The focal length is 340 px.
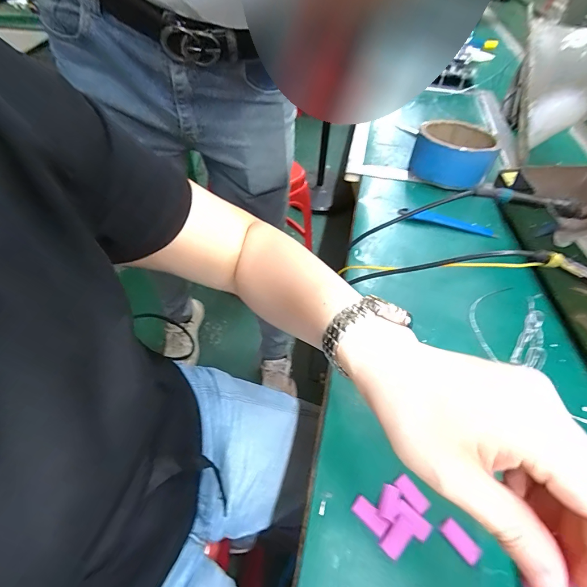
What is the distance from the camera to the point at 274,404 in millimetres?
492

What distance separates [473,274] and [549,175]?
18.5cm

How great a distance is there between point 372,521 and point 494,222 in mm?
420

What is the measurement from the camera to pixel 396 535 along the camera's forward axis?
233mm

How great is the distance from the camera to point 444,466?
5.97 inches

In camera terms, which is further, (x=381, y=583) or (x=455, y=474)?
(x=381, y=583)

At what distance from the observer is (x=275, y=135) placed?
1.838 feet

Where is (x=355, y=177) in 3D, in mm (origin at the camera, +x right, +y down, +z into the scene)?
(102, -191, 561)

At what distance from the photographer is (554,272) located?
14.80 inches

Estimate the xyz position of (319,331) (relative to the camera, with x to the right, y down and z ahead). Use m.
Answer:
(0.017, 0.025, 0.226)

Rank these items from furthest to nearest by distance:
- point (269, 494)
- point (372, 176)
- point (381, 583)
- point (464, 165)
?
point (372, 176) > point (464, 165) > point (269, 494) > point (381, 583)

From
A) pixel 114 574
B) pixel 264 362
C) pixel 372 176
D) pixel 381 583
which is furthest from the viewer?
pixel 264 362

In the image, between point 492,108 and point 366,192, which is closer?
point 366,192

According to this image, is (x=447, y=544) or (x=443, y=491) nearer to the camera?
(x=443, y=491)

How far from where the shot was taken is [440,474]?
0.502ft

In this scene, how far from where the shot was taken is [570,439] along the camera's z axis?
0.135 metres

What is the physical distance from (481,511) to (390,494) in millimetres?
115

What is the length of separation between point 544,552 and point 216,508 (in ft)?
1.252

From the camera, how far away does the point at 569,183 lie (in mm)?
452

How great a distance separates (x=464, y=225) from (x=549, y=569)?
1.299ft

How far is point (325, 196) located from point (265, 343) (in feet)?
3.623

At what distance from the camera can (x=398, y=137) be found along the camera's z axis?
676 mm

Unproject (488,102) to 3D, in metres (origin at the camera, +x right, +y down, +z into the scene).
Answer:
(0.446, -0.437, 0.779)
